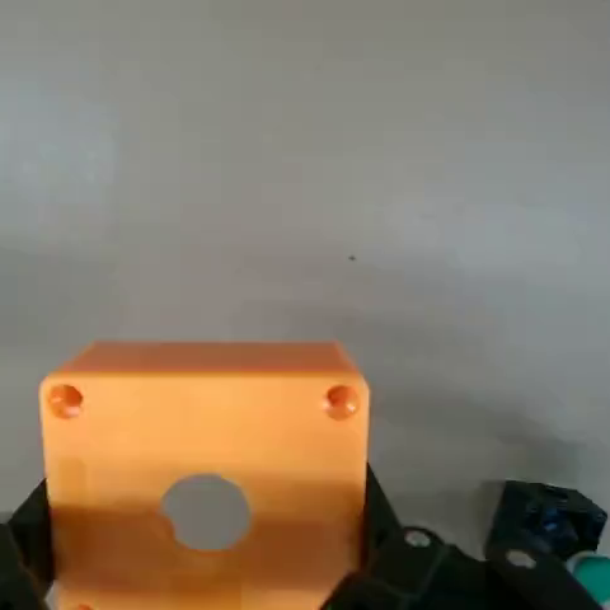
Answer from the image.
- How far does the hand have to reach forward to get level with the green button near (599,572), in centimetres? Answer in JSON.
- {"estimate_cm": 18.5}
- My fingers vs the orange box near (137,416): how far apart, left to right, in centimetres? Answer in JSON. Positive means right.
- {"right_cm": -1.6}
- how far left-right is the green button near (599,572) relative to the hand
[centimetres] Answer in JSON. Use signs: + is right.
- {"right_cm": 26.3}
